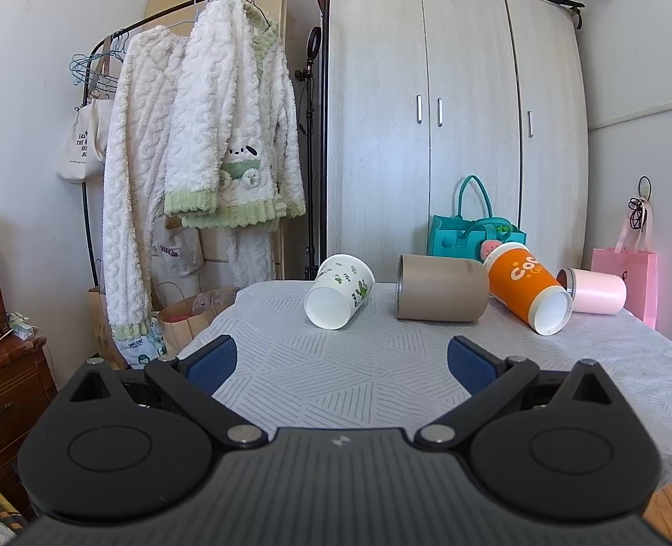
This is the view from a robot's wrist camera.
From where this photo was taken, how far away is the spot at (98, 329) in millimetres? Leave out the unit. 1027
Give the pixel coordinates of the tan cup. (441, 294)
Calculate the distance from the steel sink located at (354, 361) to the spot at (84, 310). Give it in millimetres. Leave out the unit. Steel sink not found.
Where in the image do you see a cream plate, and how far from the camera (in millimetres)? Can't see any cream plate.
